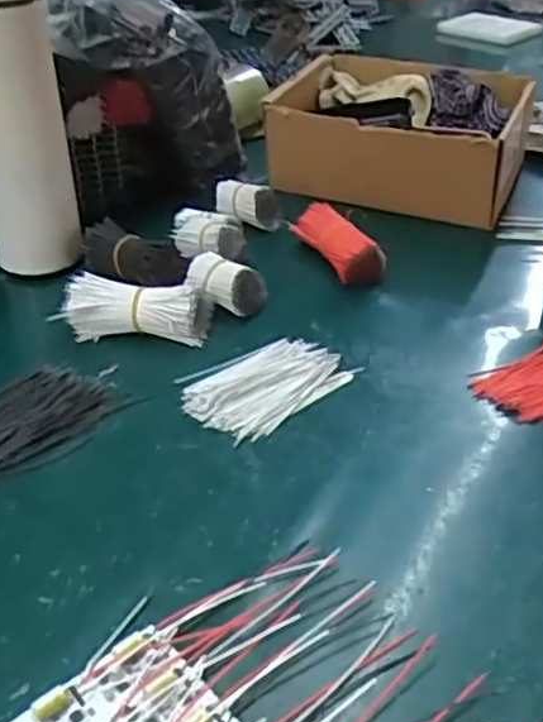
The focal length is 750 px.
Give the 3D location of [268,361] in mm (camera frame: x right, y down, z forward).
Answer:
(-1, 0, 487)

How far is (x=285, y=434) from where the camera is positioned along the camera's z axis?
1.436ft

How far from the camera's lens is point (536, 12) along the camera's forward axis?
1397 millimetres

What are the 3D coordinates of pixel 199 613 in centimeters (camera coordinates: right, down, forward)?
(-3.1, 11.2, 34.4)

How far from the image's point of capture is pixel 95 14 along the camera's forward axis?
561 mm

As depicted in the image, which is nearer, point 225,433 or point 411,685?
point 411,685

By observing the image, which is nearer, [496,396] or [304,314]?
[496,396]

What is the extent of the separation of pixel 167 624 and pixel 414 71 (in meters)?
0.589

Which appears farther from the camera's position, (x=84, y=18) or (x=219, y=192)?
(x=219, y=192)

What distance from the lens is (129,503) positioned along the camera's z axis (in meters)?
0.401

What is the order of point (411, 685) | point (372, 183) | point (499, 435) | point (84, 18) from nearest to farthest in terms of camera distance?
1. point (411, 685)
2. point (499, 435)
3. point (84, 18)
4. point (372, 183)

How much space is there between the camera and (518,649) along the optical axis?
0.322 m

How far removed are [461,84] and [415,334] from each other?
0.319 metres

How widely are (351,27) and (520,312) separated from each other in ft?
2.804

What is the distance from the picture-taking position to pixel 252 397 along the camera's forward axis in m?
0.461

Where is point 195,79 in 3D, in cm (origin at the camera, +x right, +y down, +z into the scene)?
(-6.4, -23.8, 62.4)

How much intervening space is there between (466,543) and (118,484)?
183 millimetres

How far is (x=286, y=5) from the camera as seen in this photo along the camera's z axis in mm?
1226

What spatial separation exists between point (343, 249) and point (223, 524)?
0.836 ft

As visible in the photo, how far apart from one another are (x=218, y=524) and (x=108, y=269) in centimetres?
24.1

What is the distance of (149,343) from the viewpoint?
0.516 metres

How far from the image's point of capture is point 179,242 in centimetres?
58.6

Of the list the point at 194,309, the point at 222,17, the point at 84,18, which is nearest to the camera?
the point at 194,309
